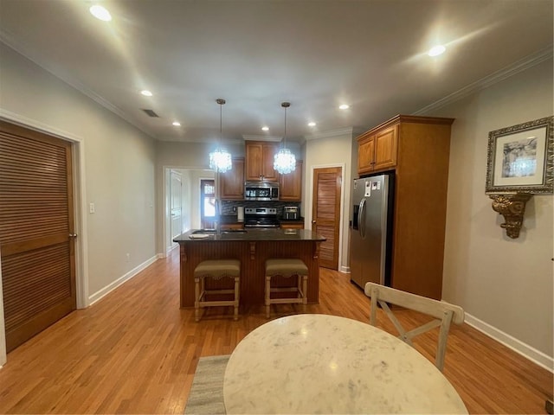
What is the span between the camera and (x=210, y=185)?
27.6 feet

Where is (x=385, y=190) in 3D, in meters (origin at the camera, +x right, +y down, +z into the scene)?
(1.34, -0.21, 2.92)

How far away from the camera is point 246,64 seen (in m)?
2.19

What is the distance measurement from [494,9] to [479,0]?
6.6 inches

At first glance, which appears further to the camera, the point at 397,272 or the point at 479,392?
the point at 397,272

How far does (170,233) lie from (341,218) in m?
3.98

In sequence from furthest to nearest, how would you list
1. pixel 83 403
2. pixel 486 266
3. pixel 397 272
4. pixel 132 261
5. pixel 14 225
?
pixel 132 261 > pixel 397 272 > pixel 486 266 > pixel 14 225 > pixel 83 403

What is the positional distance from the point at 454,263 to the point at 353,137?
2.51 meters

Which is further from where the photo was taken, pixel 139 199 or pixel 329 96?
pixel 139 199

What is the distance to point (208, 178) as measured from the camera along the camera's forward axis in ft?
27.2

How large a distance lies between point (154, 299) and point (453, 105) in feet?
14.7

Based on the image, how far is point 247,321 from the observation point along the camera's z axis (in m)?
2.63

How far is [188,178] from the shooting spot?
25.9ft

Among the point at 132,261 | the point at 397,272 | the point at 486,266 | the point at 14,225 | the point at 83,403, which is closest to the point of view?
the point at 83,403

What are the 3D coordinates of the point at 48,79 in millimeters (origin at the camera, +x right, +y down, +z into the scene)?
(-2211, -1238, 2295)

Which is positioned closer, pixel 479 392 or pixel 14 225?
pixel 479 392

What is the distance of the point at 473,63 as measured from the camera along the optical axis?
213 cm

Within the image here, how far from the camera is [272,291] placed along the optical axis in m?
2.99

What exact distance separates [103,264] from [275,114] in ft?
10.4

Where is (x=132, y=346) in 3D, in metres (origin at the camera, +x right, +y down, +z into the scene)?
(-1.32, 1.27, 2.16)

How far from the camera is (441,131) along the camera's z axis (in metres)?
2.85

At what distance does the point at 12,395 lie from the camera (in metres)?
1.61

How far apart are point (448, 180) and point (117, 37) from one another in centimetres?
362
